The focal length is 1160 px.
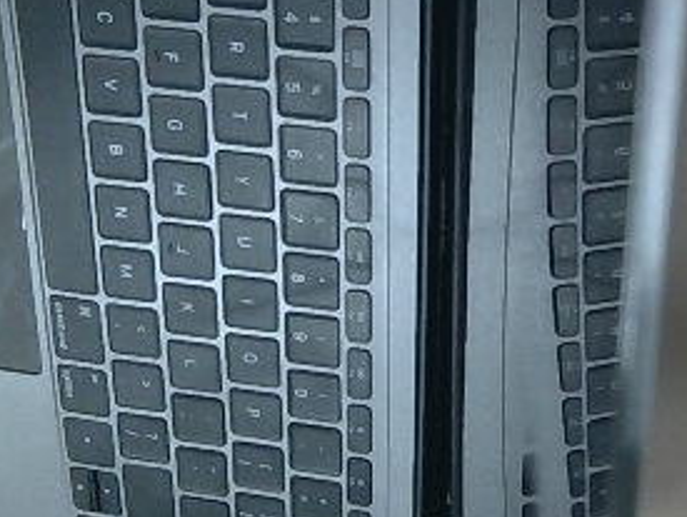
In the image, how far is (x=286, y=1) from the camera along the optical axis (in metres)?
0.308

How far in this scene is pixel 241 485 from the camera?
0.381 meters

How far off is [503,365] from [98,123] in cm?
13.5

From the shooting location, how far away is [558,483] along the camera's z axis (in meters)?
0.353

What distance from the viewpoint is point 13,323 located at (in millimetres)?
377

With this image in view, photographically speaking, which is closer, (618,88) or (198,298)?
(618,88)

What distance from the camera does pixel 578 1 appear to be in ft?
0.951

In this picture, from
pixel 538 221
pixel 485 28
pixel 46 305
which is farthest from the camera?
pixel 46 305

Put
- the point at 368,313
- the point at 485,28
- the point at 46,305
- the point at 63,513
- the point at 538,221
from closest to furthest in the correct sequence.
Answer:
the point at 485,28 < the point at 538,221 < the point at 368,313 < the point at 46,305 < the point at 63,513

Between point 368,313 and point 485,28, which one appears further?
point 368,313

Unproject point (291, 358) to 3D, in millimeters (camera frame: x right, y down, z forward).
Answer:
(-15, 30, 356)

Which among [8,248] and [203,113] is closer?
[203,113]

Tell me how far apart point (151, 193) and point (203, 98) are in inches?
1.37

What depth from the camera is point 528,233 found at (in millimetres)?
317

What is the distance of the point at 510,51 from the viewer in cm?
29.5

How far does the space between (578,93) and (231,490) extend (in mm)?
173

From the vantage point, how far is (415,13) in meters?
0.299

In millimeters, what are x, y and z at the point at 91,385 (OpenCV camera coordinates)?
(-78, 39, 379)

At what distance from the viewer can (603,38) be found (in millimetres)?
296

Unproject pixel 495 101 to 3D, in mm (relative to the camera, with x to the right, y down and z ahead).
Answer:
(40, -41, 301)

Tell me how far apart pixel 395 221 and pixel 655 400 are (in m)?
0.100

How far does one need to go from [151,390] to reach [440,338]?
9.6 cm

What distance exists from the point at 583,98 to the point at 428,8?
47mm
